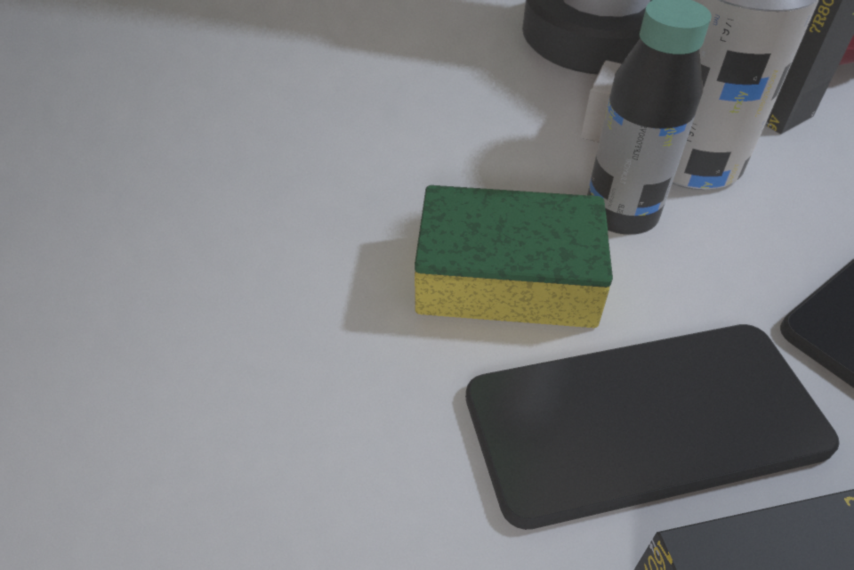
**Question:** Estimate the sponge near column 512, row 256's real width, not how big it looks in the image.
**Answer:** 3.7 in

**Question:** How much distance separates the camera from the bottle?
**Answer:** 13.8 in

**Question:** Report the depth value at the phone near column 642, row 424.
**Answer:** 12.5 in

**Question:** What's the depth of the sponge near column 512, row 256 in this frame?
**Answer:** 13.6 in

